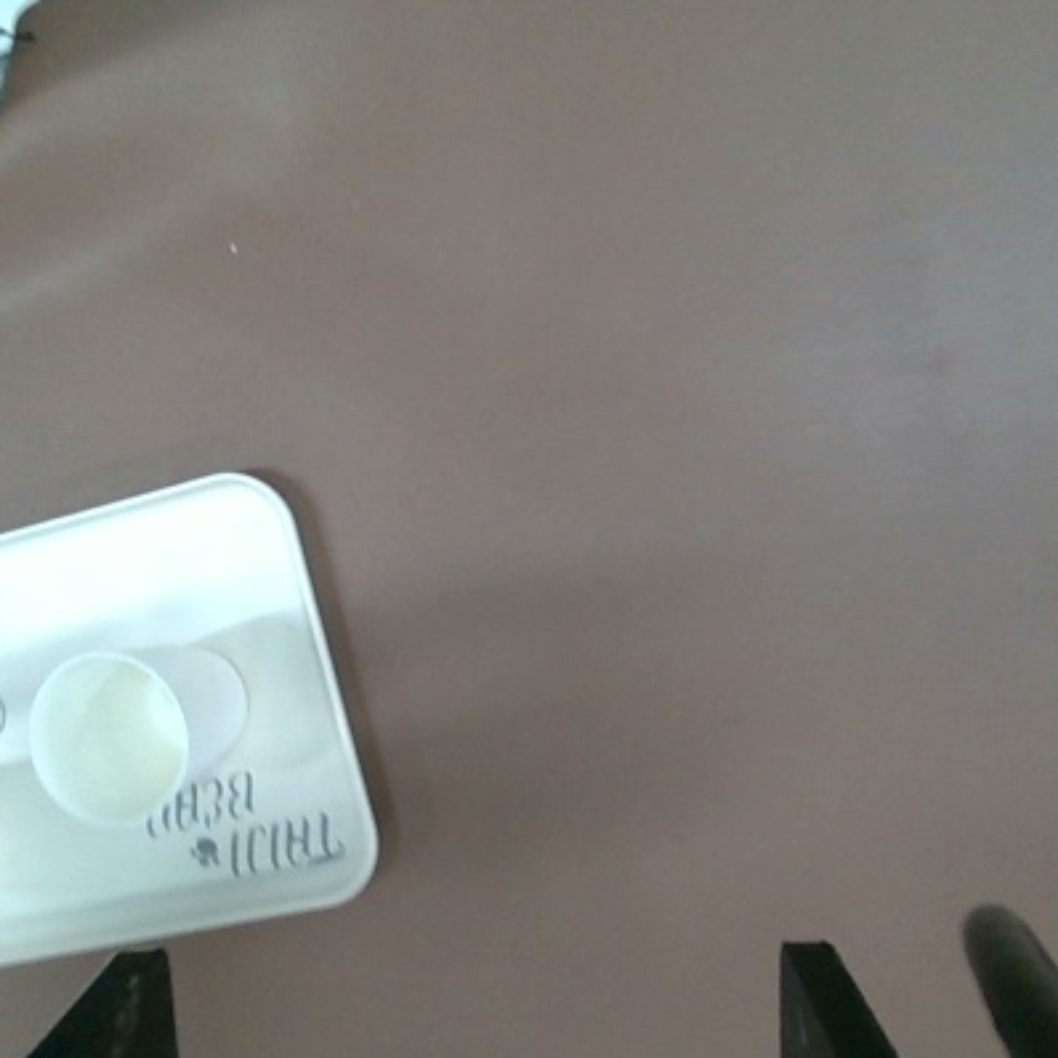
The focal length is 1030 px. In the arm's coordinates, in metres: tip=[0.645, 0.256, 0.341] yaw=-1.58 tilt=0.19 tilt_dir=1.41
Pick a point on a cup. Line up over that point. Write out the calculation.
Cup: pixel (126, 727)
Going straight down, the gripper lands at: (644, 652)
Gap right in the image ~ -0.236 m
Gap up in the image ~ -0.031 m
Image right, in the arm's axes = (cos(yaw), sin(yaw)) = (cos(-1.58), sin(-1.58)) = (-0.009, -1.000)
Image up, in the arm's axes = (-sin(yaw), cos(yaw)) = (1.000, -0.009)
Move = gap right * image right + gap up * image up = -0.236 * (-0.009, -1.000) + (-0.031) * (1.000, -0.009) = (-0.029, 0.236) m
Goal = tip + move = (0.645, 0.256) + (-0.029, 0.236) = (0.616, 0.492) m
Length of the move = sqrt((-0.029)**2 + 0.236**2) = 0.238 m
Already lined up (within 0.02 m)? 0.238 >= 0.02, so no
